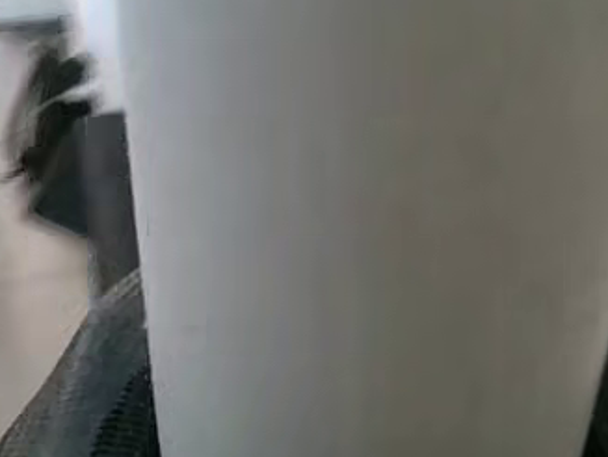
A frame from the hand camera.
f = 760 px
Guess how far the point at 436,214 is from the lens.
51 mm
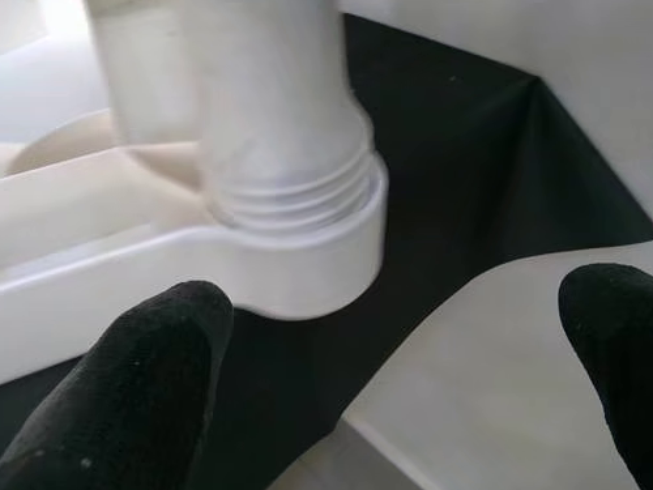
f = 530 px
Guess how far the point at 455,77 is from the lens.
343 mm
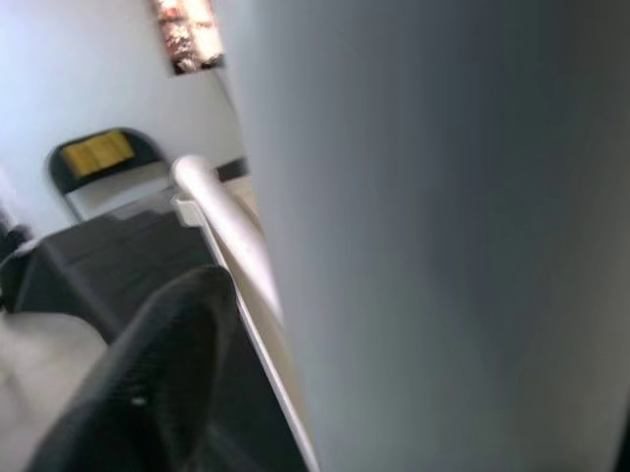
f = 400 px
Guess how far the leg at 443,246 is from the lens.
54 mm
